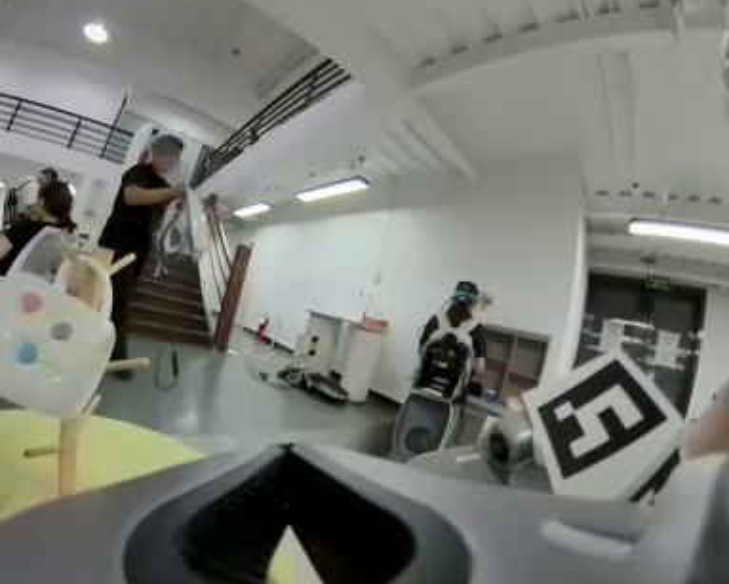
Does this frame include the bag? Yes.
What's the distance to the point at (x=27, y=164) from the camera position? Approx. 2.74 m.
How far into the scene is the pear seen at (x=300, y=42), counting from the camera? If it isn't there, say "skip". skip
Can you tell how far the point at (x=326, y=248) is from the camera? Approx. 3.84 m.
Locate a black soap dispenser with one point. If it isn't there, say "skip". skip
